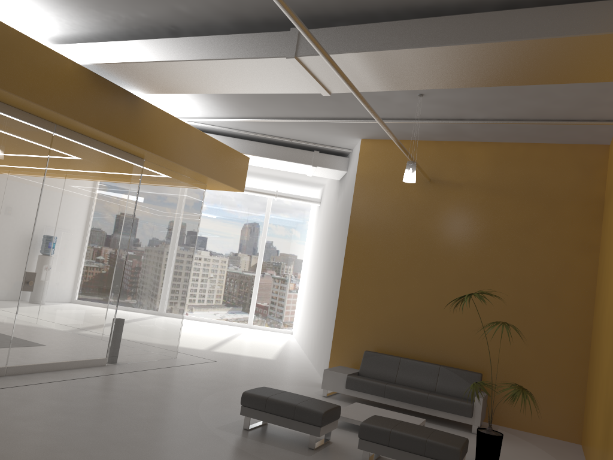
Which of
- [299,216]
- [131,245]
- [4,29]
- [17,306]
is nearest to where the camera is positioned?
[4,29]

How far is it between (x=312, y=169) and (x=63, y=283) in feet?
18.2

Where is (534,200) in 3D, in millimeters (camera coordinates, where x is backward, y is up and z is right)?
(-8465, 463, 3642)

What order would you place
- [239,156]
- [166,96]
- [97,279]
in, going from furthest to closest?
[239,156] > [166,96] > [97,279]

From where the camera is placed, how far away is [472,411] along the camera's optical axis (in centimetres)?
737

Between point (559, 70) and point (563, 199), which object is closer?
point (559, 70)

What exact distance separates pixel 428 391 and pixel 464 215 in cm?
293

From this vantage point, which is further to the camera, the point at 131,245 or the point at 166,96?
the point at 166,96

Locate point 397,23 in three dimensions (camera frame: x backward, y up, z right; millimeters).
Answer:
(-5109, 1985, 879)

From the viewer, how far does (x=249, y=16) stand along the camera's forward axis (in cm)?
583

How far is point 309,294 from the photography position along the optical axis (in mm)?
14199

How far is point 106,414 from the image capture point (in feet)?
18.7

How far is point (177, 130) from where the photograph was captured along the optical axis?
27.7 ft

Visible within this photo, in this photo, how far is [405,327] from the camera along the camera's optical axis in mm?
8994

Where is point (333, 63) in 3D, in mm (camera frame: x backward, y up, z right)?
(-4983, 1559, 250)

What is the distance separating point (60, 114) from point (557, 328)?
757cm

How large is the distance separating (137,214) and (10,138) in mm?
2421

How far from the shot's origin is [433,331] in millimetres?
8793

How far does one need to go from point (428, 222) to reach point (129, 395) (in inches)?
214

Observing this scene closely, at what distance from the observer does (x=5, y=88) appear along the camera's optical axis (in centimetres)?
580

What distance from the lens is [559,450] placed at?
7.20 m

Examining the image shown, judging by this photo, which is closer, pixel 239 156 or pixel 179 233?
pixel 179 233

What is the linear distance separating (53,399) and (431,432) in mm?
4169
